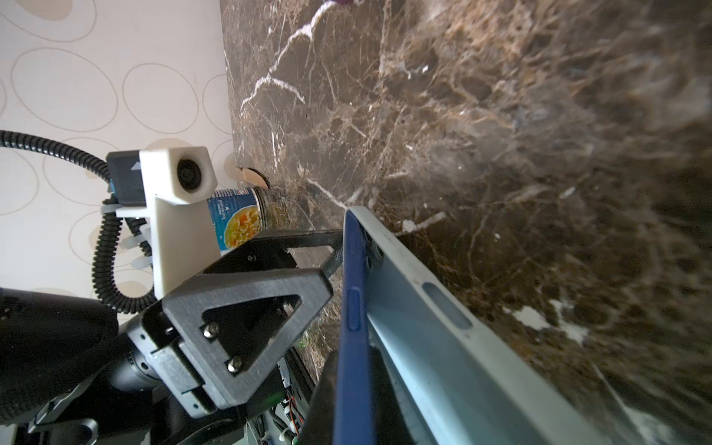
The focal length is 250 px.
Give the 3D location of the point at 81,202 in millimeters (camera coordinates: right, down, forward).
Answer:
(-455, -28, 410)

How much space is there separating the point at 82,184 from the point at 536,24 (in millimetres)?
600

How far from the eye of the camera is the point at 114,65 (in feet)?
1.27

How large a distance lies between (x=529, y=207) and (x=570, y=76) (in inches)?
1.50

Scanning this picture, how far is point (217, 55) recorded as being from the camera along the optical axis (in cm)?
45.6

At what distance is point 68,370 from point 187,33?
49.0 cm

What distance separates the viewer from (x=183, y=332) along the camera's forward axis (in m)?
0.12

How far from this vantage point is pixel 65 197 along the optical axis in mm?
398

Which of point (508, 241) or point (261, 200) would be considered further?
point (261, 200)

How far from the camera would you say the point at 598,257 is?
0.07 metres

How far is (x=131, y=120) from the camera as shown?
16.41 inches

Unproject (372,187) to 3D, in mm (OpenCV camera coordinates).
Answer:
(10, -19, 154)

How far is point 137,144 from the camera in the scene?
42.9cm

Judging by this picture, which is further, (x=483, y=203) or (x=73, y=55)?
(x=73, y=55)

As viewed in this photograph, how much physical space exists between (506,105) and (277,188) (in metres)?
0.25

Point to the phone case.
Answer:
(423, 327)

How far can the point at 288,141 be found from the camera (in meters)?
0.25

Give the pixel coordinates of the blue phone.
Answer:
[353, 308]
